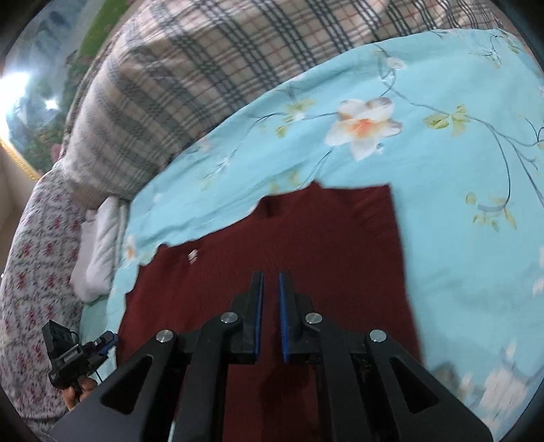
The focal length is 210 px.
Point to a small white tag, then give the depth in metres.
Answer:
(192, 255), 0.269 metres

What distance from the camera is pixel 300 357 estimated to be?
0.063 metres

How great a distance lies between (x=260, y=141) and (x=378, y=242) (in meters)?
0.251

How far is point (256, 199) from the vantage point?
0.286 meters

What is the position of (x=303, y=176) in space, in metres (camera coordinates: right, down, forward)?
(0.041, -0.058, 0.250)

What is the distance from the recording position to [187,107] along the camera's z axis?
14.04 inches

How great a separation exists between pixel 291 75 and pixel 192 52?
0.635ft

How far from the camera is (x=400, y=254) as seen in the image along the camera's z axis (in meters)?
0.132

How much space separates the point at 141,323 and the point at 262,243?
0.736 feet

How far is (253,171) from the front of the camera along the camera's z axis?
306 mm

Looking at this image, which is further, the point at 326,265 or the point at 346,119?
the point at 346,119

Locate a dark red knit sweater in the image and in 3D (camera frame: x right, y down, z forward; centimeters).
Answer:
(306, 244), at (3.0, 1.7, 17.1)

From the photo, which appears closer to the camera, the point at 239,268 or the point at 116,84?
the point at 239,268

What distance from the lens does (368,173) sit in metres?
0.189

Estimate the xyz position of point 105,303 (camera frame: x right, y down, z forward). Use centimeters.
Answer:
(-49.6, 24.1, 45.2)

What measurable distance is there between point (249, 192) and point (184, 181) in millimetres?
204

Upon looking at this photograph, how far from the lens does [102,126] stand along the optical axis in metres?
0.354

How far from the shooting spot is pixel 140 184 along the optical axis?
0.522m

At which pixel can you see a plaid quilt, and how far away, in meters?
(176, 78), 0.303 meters

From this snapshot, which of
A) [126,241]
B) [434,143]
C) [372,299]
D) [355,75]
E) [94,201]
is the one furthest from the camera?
[94,201]
